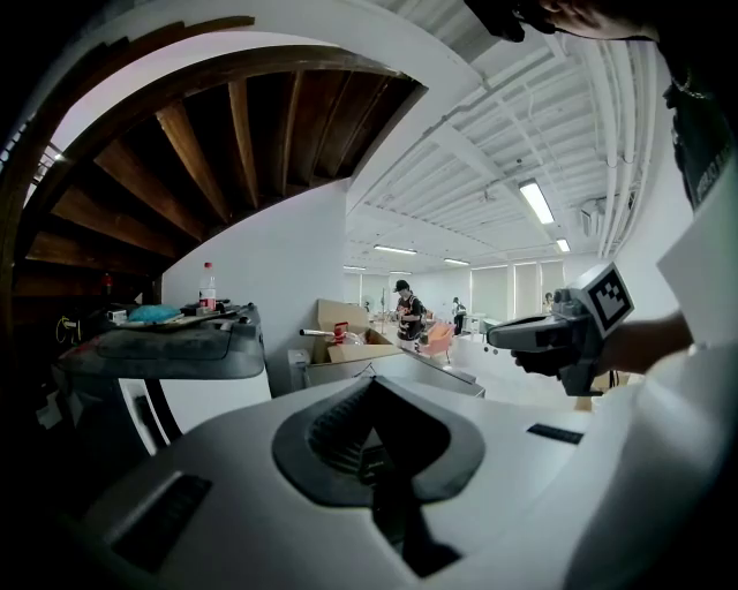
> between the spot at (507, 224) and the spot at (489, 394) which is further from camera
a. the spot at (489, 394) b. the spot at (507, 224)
b.
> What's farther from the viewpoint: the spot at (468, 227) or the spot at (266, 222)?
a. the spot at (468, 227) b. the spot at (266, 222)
a.
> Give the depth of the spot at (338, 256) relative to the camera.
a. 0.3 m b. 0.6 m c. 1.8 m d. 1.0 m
c.
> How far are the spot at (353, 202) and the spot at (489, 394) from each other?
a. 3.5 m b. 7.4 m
a.
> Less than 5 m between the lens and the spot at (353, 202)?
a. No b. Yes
b.
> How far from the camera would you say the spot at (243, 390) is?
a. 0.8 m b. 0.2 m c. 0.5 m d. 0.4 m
d.
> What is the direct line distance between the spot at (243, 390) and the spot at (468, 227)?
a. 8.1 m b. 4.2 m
b.
